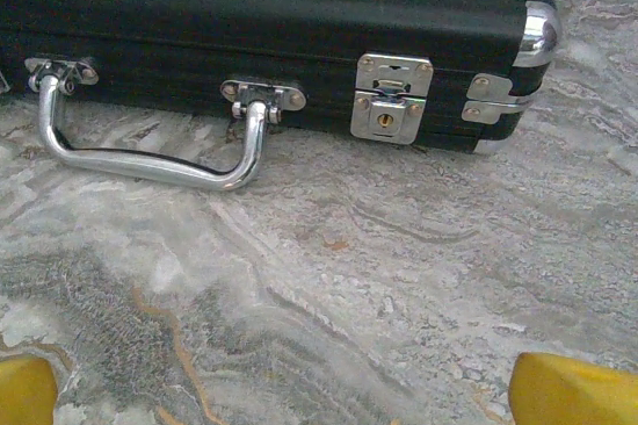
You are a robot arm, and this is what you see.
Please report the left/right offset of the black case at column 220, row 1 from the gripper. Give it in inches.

Left: 0.9in

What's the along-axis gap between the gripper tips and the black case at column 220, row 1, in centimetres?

Around 11.6cm

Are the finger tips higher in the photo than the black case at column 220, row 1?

No

